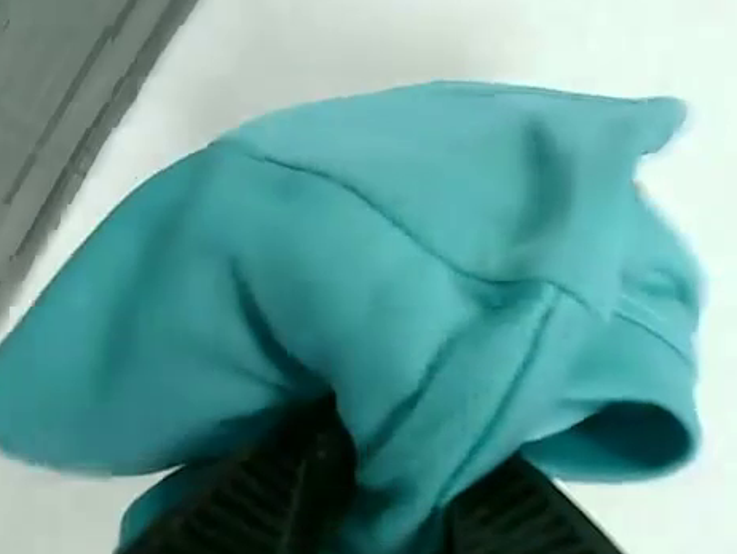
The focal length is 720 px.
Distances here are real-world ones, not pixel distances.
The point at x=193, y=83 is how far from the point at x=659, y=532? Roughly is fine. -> Looks like 29 cm.
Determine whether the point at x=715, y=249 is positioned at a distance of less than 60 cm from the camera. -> Yep
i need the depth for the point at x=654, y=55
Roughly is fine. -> The depth is 30 cm.
